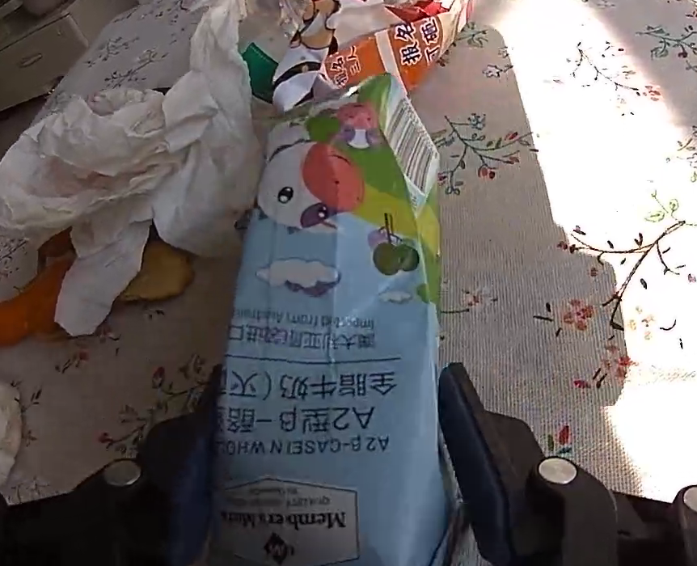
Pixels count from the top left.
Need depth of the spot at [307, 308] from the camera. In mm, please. 102
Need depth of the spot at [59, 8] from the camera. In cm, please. 113.0
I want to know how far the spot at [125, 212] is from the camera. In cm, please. 18.1
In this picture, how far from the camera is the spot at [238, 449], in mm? 92
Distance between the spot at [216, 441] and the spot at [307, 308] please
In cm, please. 3.3
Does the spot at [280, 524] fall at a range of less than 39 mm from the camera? no
